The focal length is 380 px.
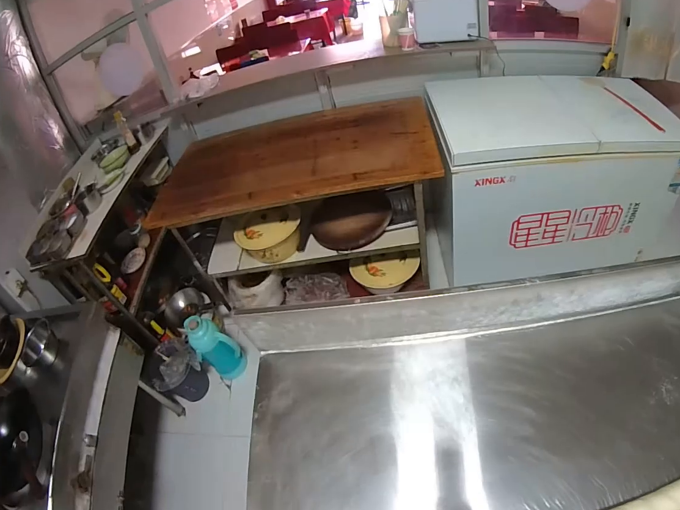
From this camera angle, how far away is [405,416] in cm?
63.6

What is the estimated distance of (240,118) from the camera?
5.644 ft

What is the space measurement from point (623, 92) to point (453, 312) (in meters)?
1.408

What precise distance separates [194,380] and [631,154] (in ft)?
6.656

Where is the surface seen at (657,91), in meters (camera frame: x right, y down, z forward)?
(1.816, -1.008, 1.461)

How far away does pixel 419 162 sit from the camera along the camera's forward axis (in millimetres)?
1236

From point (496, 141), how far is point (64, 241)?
1.589m

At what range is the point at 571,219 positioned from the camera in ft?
4.159

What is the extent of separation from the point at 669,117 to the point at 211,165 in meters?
1.986

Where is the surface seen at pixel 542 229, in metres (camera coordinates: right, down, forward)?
(0.781, -0.105, 1.309)

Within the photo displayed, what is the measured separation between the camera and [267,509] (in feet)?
1.896

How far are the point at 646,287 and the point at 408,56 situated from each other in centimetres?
130.2

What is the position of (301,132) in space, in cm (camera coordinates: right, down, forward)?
(-17.8, -53.1, 157.8)

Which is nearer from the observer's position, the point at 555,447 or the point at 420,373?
the point at 555,447

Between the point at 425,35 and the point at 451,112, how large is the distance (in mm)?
423

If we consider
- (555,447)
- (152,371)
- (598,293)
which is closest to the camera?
(555,447)

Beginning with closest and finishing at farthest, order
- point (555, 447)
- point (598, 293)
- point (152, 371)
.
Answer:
point (555, 447)
point (598, 293)
point (152, 371)

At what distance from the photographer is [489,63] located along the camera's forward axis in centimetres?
142.6

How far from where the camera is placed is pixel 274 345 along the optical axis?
781 millimetres

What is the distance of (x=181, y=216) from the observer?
139.3cm

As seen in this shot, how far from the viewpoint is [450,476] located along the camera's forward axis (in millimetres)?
546
